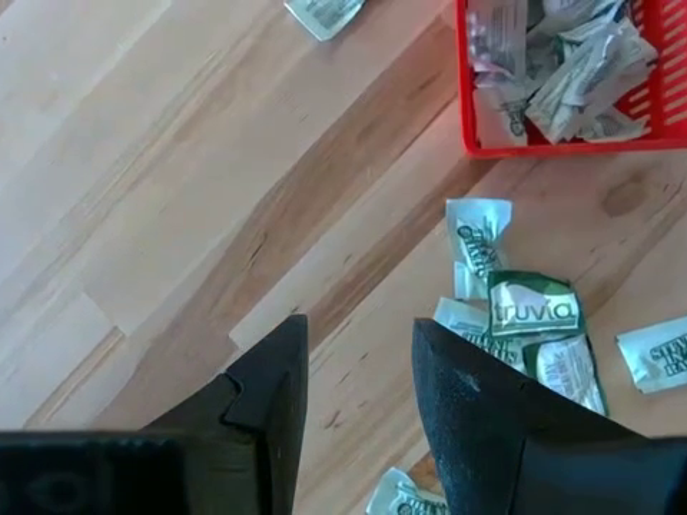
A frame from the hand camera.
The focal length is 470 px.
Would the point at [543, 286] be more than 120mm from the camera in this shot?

yep

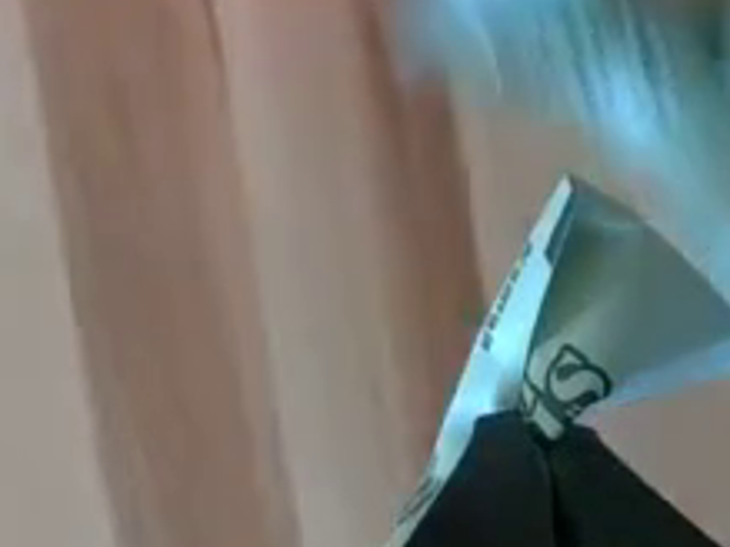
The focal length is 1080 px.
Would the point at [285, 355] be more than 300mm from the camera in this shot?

nope

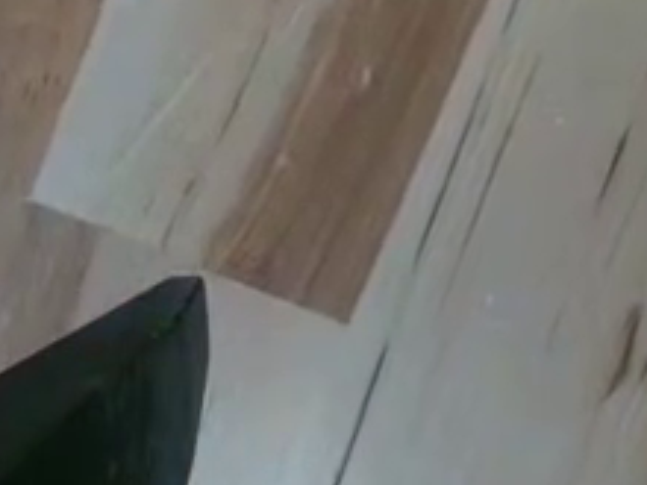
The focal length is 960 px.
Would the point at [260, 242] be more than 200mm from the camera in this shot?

nope

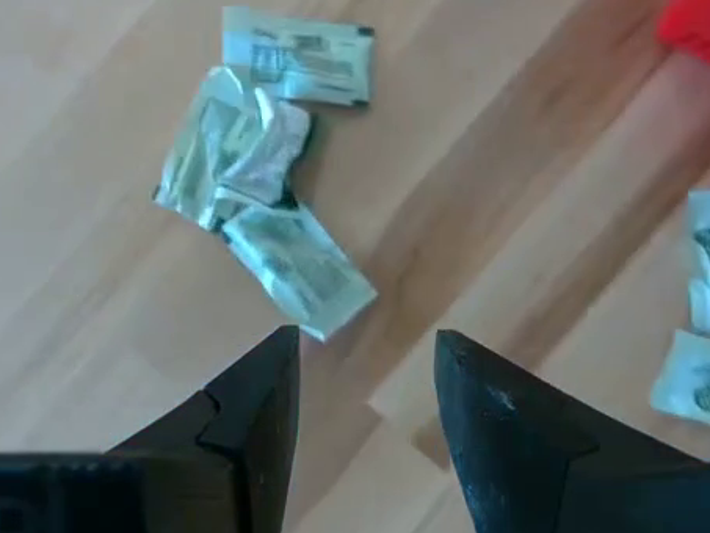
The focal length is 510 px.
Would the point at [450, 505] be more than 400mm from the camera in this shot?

nope

